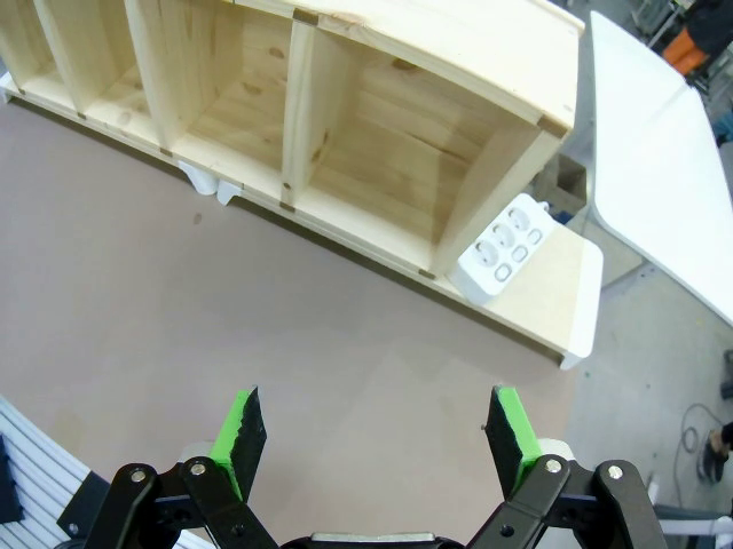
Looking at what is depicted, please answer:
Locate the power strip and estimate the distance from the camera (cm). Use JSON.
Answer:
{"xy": [505, 247], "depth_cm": 51.1}

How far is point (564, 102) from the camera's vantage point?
0.844 ft

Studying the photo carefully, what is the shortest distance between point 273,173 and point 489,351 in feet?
1.214

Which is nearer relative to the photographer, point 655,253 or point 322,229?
point 322,229

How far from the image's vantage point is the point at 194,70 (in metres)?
0.434

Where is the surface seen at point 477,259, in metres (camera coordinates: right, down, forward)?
(0.131, -0.031, 0.484)

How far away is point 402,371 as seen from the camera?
0.511m

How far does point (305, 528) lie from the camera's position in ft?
1.357

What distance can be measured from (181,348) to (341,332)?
20.0cm

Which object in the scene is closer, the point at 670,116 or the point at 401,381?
the point at 401,381

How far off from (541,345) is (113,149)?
2.357 feet

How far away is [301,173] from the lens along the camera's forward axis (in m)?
0.444

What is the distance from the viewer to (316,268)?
1.768 ft

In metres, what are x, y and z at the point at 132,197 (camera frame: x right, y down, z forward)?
(-0.337, -0.126, 0.521)

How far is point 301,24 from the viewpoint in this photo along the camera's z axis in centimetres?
25.8

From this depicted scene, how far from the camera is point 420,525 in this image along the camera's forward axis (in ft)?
1.443

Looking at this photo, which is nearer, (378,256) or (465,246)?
(465,246)

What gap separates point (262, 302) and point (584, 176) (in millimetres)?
1769
